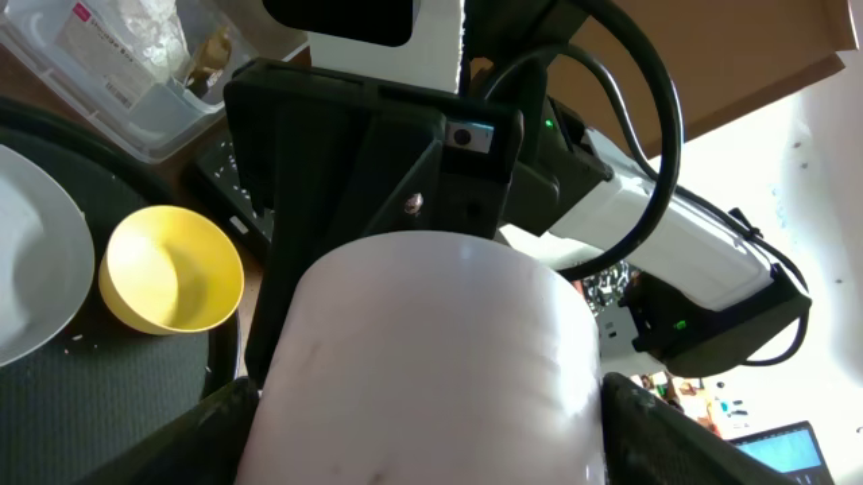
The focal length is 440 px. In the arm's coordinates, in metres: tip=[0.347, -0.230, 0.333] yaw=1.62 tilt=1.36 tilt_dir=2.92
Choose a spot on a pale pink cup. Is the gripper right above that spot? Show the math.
Pale pink cup: pixel (432, 364)
Spot straight below the gripper: (429, 398)
Gap right in the picture: about -0.020 m
Gap up in the picture: about -0.006 m, after correcting for the viewing angle (in raw pixels, the point is above the landing spot)
Picture right, in the arm's axes = (cos(yaw), sin(yaw)) = (cos(1.62), sin(1.62)) = (-0.049, 0.999)
Picture up, in the arm's axes = (-sin(yaw), cos(yaw)) = (-0.999, -0.049)
Move = gap right * picture right + gap up * picture up = -0.020 * (-0.049, 0.999) + (-0.006) * (-0.999, -0.049) = (0.007, -0.020) m
Target = tip + move = (0.347, -0.230) + (0.007, -0.020) = (0.354, -0.250) m
Length of the move = sqrt(0.007^2 + (-0.020)^2) = 0.021 m
Lined up (within 0.02 m)? 0.021 >= 0.02, so no
